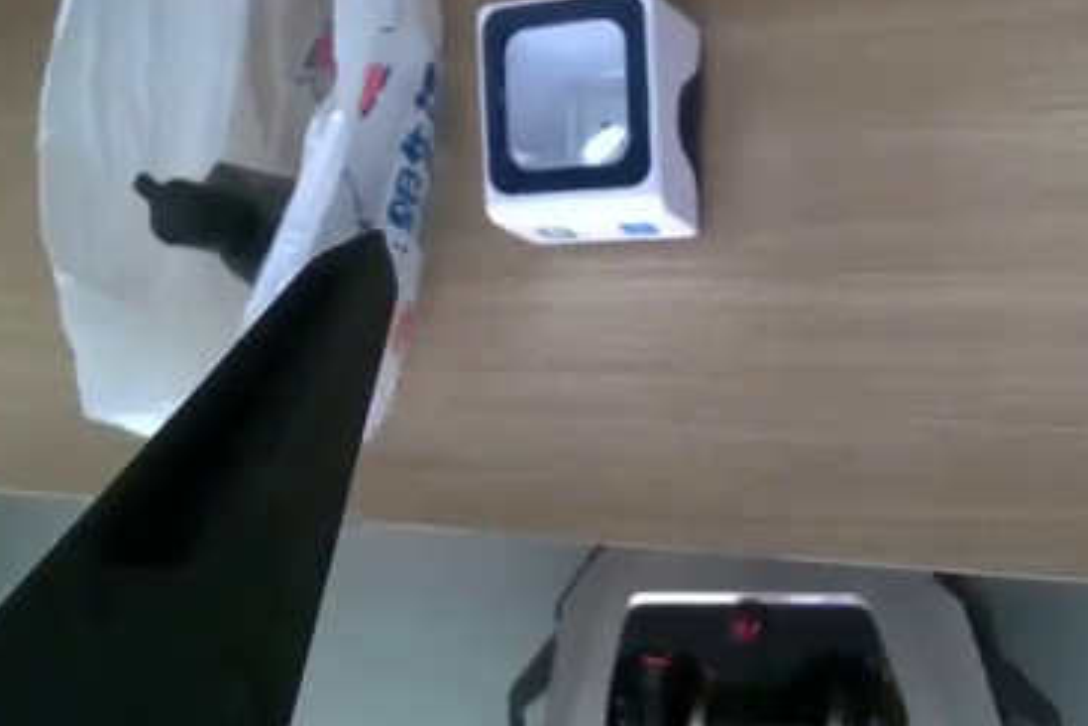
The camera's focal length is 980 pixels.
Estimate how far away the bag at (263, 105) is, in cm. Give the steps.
Physical size ≈ 20.6 cm
Edge pixels: (43, 105), (435, 105)
Size in pixels = 435 − 43 = 392 px
Distance from the camera = focal length × physical size ÷ size in pixels = 980 × 20.6 ÷ 392 = 51.5 cm
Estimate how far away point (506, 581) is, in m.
1.28
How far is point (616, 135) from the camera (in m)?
0.45
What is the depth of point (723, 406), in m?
0.47
